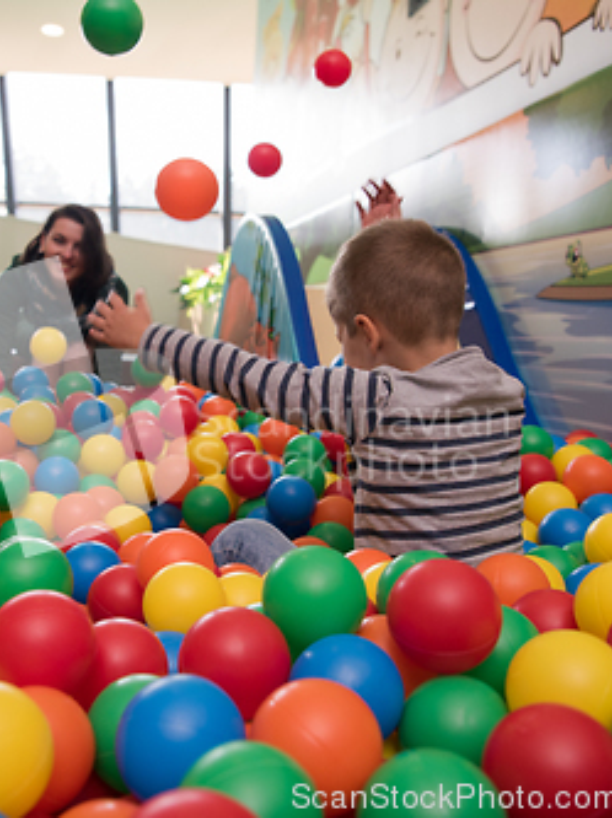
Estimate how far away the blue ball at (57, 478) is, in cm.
170.8
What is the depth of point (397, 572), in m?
0.912
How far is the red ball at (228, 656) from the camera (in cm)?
73.8
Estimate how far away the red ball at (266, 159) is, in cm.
279.3
